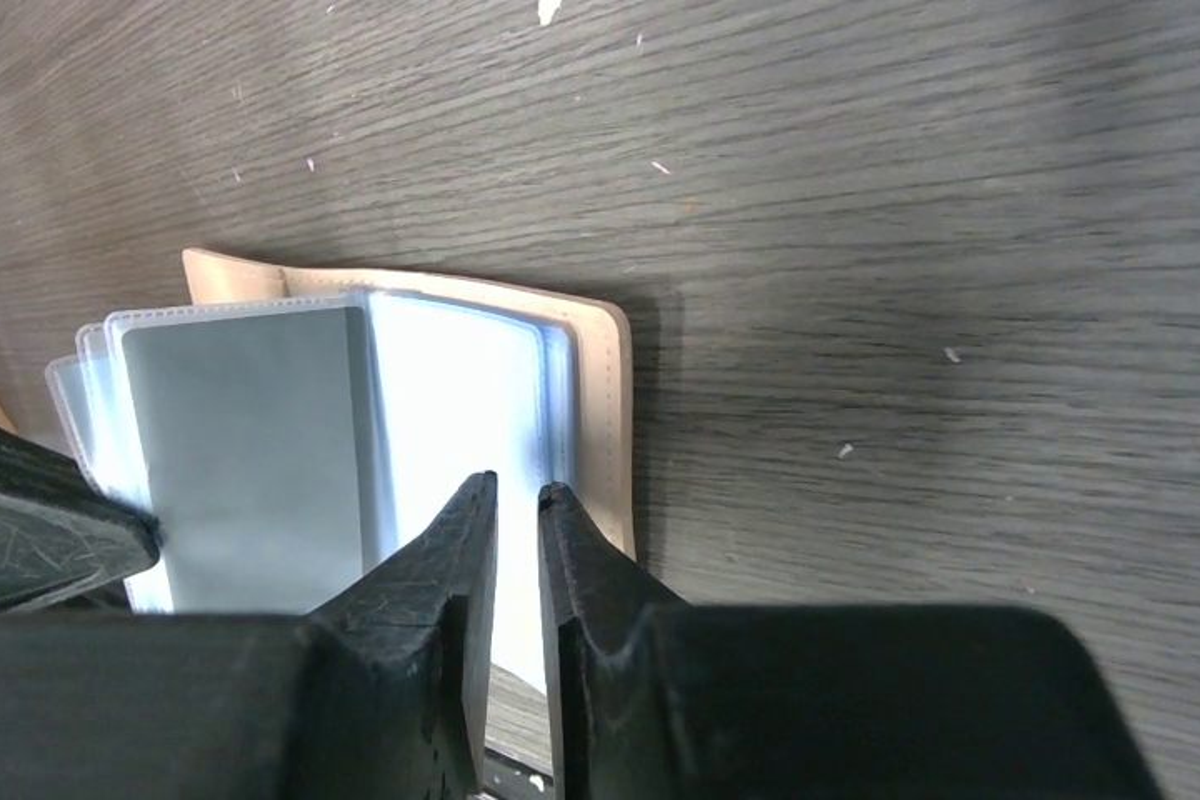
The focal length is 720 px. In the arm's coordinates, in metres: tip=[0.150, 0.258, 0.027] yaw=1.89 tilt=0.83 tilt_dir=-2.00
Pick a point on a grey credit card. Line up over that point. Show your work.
Grey credit card: at (250, 384)
Going straight down, the gripper lands at: (565, 467)
Gap right in the picture ≈ -0.063 m
Gap up in the picture ≈ 0.017 m
Picture right, in the arm's axes = (cos(yaw), sin(yaw)) = (cos(1.89), sin(1.89)) = (-0.314, 0.949)
Picture up, in the arm's axes = (-sin(yaw), cos(yaw)) = (-0.949, -0.314)
Move = gap right × picture right + gap up × picture up = -0.063 × (-0.314, 0.949) + 0.017 × (-0.949, -0.314) = (0.004, -0.065) m
New position = tip + move = (0.150, 0.258) + (0.004, -0.065) = (0.154, 0.193) m
Length of the move = √(0.004² + (-0.065)²) = 0.065 m
Lined up before the move (within 0.02 m)? 0.065 ≥ 0.02, so no
